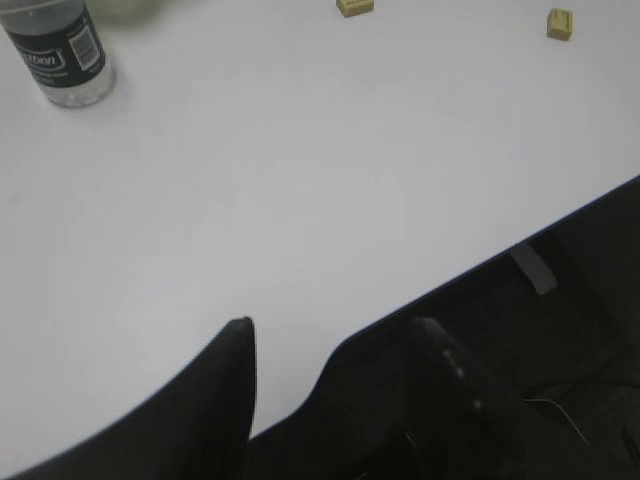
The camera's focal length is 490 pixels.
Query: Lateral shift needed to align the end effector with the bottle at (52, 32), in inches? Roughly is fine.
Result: left 7
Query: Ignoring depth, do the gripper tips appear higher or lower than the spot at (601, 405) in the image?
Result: higher
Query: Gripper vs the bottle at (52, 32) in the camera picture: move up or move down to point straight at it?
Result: up
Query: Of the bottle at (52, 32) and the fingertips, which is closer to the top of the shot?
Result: the bottle at (52, 32)
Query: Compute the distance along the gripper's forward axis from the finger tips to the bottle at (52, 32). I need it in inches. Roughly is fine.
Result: 10
